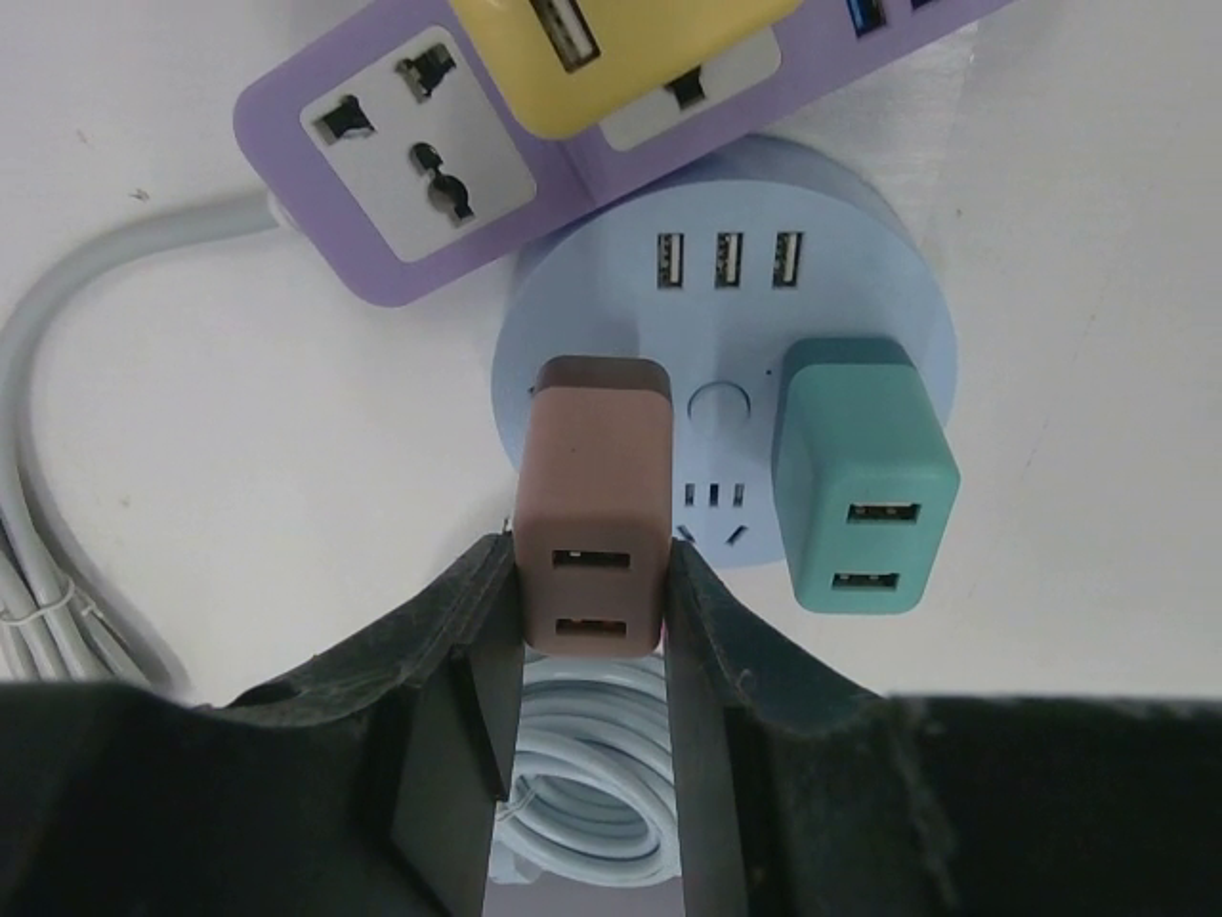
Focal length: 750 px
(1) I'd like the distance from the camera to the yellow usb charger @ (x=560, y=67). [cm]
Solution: 9.2
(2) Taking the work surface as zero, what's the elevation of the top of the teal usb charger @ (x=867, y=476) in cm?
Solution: 7.4
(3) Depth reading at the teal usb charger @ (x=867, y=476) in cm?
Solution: 13.5
